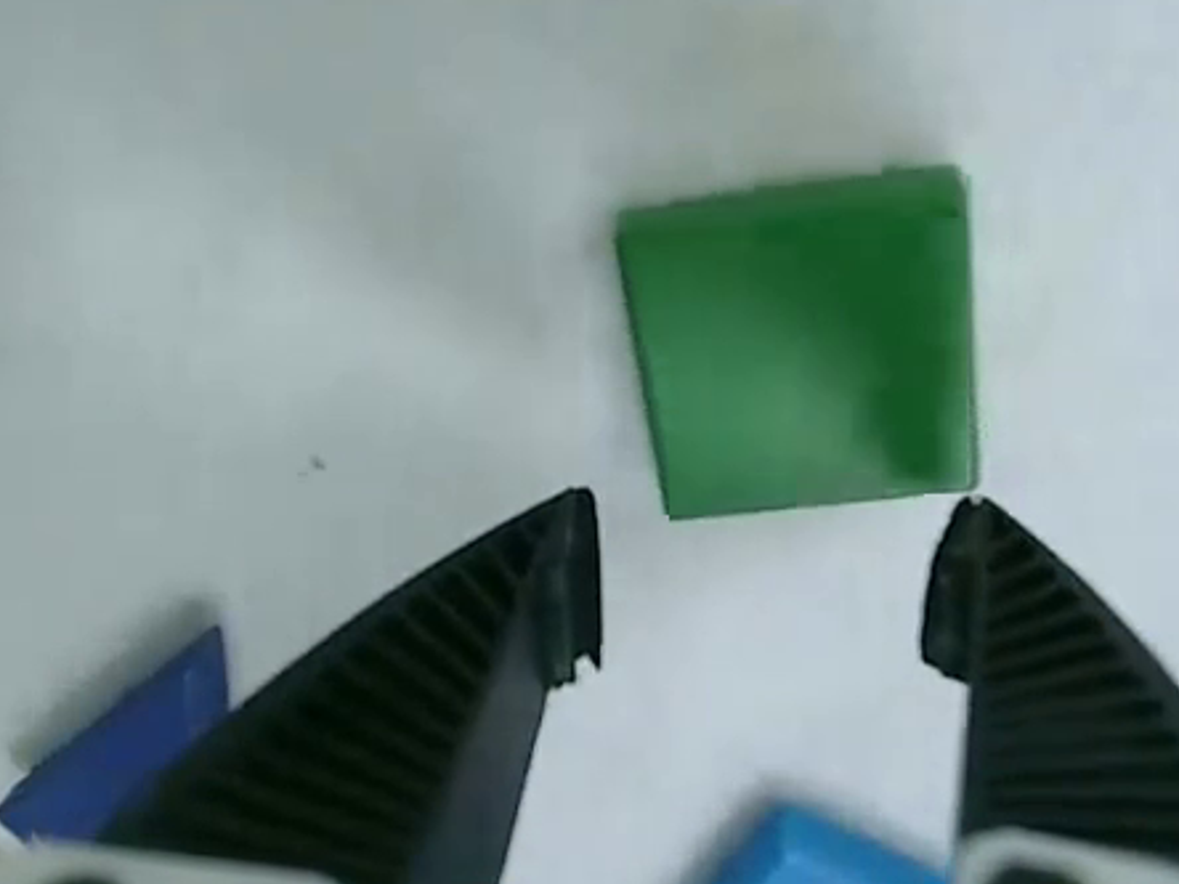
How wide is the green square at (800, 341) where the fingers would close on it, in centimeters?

3.8 cm

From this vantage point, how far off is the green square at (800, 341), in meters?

0.137 m

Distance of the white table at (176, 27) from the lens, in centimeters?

12.9 cm

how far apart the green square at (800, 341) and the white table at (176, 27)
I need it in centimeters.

7.6 cm

